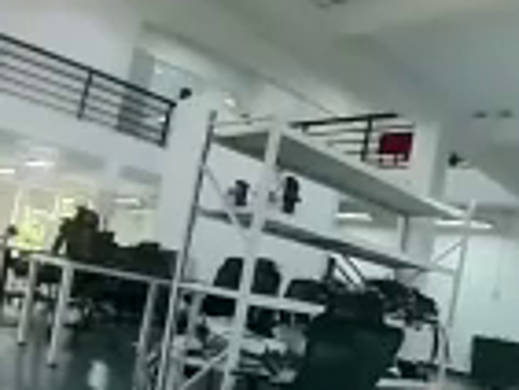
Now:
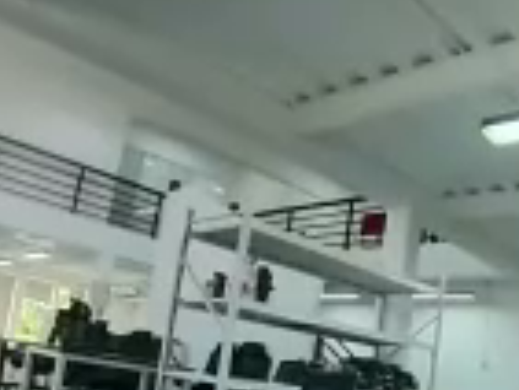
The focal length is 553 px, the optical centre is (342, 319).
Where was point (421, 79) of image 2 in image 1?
out of view
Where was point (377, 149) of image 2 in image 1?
[413, 59]
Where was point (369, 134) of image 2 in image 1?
[407, 42]
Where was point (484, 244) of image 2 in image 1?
[508, 172]
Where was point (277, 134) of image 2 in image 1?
[306, 38]
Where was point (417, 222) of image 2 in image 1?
[446, 143]
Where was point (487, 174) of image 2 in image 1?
out of view
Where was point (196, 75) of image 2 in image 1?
out of view
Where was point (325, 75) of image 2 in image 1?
out of view
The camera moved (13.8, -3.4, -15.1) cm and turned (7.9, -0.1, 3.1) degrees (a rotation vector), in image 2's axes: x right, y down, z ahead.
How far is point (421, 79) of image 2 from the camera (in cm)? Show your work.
Same point in image 1: out of view, so can't triangulate
Depth by eye ≈ 280.2 cm
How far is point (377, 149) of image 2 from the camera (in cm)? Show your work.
Same point in image 1: (413, 59)
Lens distortion: too large to triangulate
Depth by eye ≈ 394.2 cm
